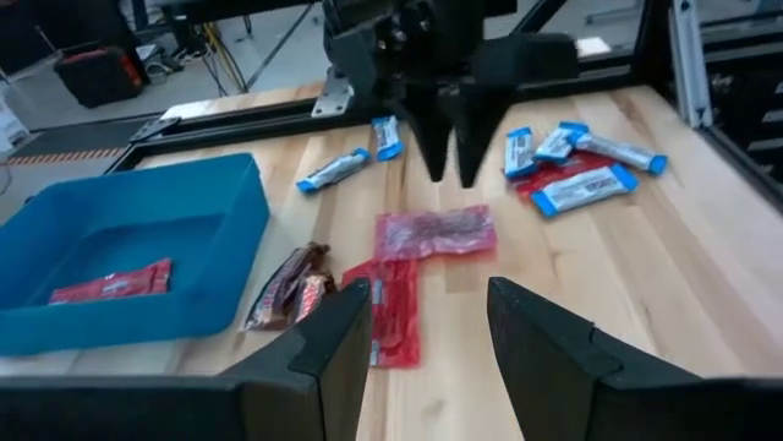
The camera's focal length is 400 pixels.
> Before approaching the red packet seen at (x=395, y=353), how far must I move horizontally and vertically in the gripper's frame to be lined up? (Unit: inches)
Aligning the claw with the red packet seen at (x=395, y=353) in the tool frame takes 0.4 in left and 5.1 in down.
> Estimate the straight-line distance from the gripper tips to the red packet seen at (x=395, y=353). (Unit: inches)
Around 7.5 in to the red packet seen at (x=395, y=353).
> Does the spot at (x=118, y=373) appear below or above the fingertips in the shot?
The spot at (x=118, y=373) appears below the fingertips in the shot.
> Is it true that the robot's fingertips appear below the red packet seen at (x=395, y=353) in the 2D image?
No.
